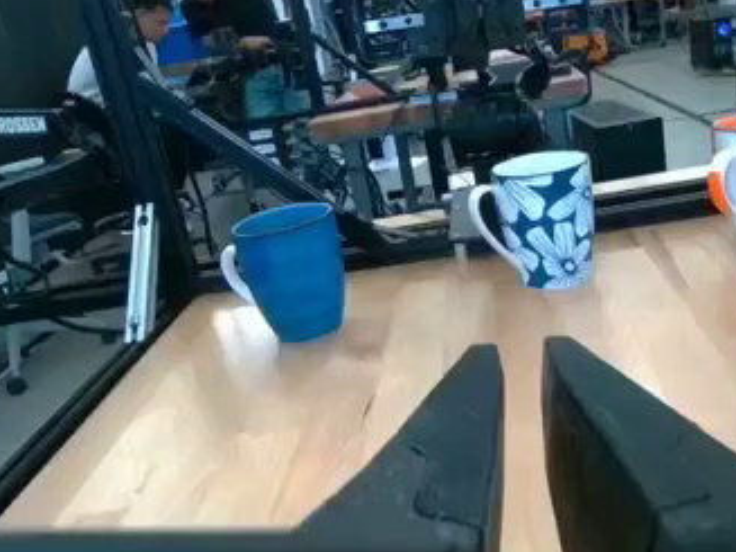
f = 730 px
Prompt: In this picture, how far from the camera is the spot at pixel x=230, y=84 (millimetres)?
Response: 2387 mm

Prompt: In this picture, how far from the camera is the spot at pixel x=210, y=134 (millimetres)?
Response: 798 mm

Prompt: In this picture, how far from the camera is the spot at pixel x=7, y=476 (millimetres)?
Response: 512 mm

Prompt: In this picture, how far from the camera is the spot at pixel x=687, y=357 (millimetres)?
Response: 477 mm

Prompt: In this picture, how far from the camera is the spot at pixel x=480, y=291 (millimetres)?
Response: 667 mm

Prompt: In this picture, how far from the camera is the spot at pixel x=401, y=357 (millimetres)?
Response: 572 mm

